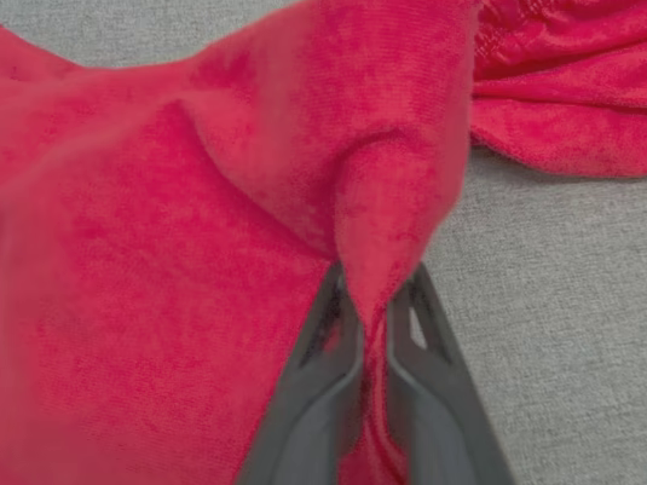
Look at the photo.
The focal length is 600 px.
**Question:** Is the gap between the camera and pixel (87, 27) smaller than 9.9 cm? Return JSON.
**Answer:** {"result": false}

**Question:** Can you tell me which is farther away, pixel (9, 465) or pixel (633, 318)? Return JSON.
**Answer:** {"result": "pixel (633, 318)"}

**Question:** Tell me if pixel (62, 474) is farther away than pixel (536, 71). Return JSON.
**Answer:** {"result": false}

**Question:** i need the depth for pixel (618, 342)
Give it in centimeters. Return JSON.
**Answer:** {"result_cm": 19}

**Question:** What distance separates pixel (542, 427) from the camera? Give it in centimeters. Return JSON.
**Answer:** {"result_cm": 18}

